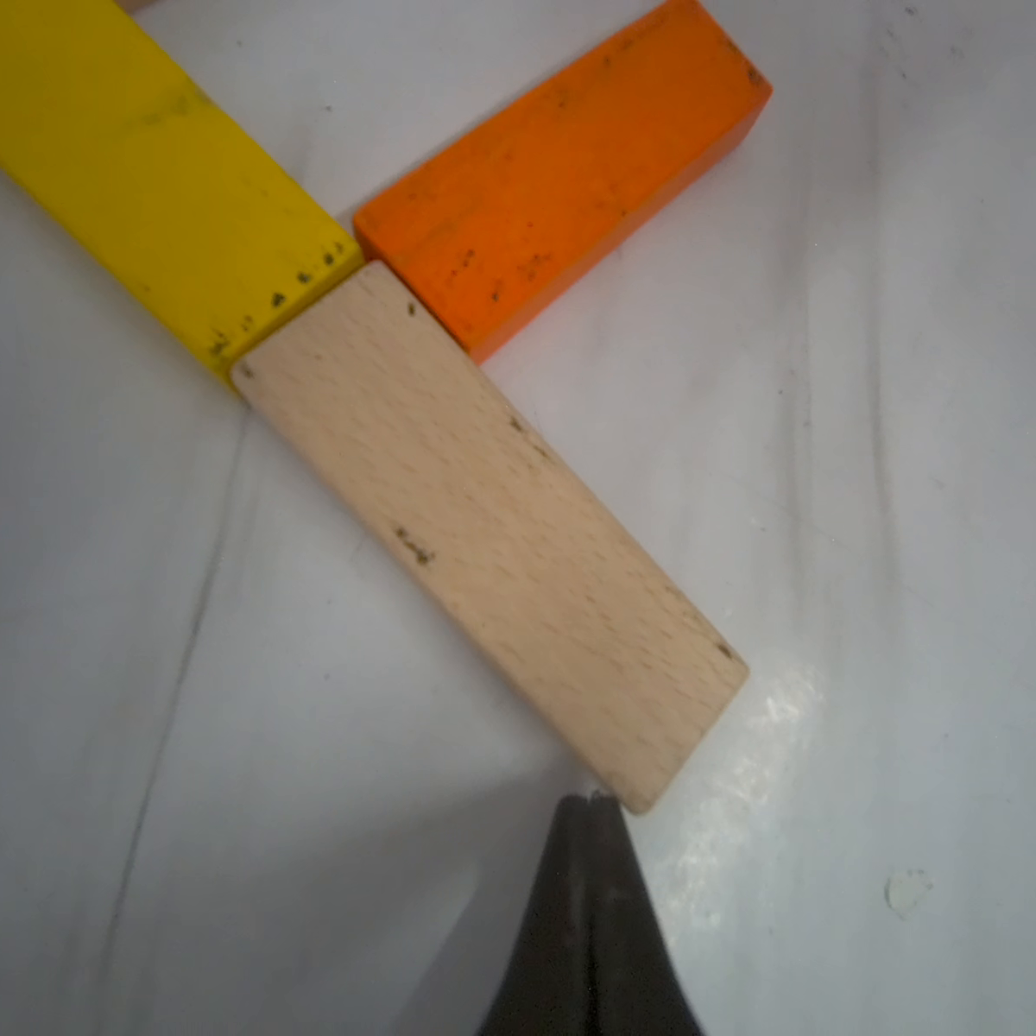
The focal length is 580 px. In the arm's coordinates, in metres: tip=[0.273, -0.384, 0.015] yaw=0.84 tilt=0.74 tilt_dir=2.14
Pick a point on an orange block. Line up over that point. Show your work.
Orange block: pixel (529, 199)
Spot straight below the gripper: (584, 828)
Offset right in the picture: about -0.014 m
Offset up in the picture: about 0.101 m
Picture right, in the arm's axes = (cos(yaw), sin(yaw)) = (cos(0.84), sin(0.84)) = (0.667, 0.745)
Picture up, in the arm's axes = (-sin(yaw), cos(yaw)) = (-0.745, 0.667)
Move = offset right * picture right + offset up * picture up = -0.014 * (0.667, 0.745) + 0.101 * (-0.745, 0.667) = (-0.085, 0.057) m
Target = tip + move = (0.273, -0.384) + (-0.085, 0.057) = (0.188, -0.327) m
Length of the move = sqrt((-0.085)^2 + 0.057^2) = 0.102 m
Lined up before moving (within 0.02 m)? 0.102 >= 0.02, so no
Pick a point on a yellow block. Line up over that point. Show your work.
Yellow block: pixel (52, 77)
Spot straight below the gripper: (584, 828)
Offset right in the picture: about -0.086 m
Offset up in the picture: about 0.105 m
Picture right, in the arm's axes = (cos(yaw), sin(yaw)) = (cos(0.84), sin(0.84)) = (0.667, 0.745)
Picture up, in the arm's axes = (-sin(yaw), cos(yaw)) = (-0.745, 0.667)
Move = offset right * picture right + offset up * picture up = -0.086 * (0.667, 0.745) + 0.105 * (-0.745, 0.667) = (-0.136, 0.006) m
Target = tip + move = (0.273, -0.384) + (-0.136, 0.006) = (0.137, -0.378) m
Length of the move = sqrt((-0.136)^2 + 0.006^2) = 0.136 m
Lined up before moving (within 0.02 m)? 0.136 >= 0.02, so no
